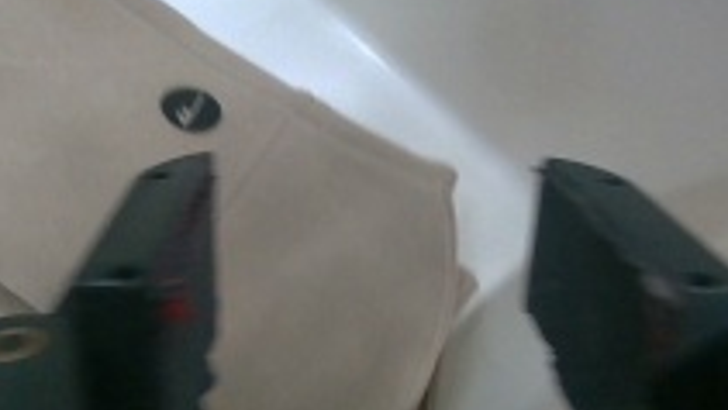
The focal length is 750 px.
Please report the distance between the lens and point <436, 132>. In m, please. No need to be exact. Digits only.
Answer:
0.22
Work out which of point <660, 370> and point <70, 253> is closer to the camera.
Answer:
point <660, 370>
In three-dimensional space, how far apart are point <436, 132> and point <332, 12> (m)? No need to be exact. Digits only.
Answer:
0.05
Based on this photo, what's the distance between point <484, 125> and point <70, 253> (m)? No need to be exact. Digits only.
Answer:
0.12
